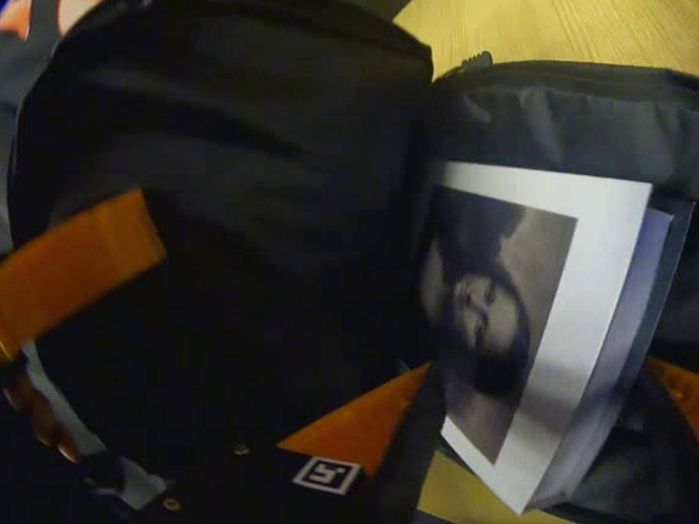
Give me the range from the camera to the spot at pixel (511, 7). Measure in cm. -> 27.6 centimeters.
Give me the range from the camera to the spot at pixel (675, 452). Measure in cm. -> 6.2 centimeters.
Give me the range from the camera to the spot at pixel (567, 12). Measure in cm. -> 21.3 centimeters.
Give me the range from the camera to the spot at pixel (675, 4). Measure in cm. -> 12.5 centimeters.
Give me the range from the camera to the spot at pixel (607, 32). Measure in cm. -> 17.8 centimeters.
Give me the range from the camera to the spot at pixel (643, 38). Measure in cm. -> 15.2 centimeters.
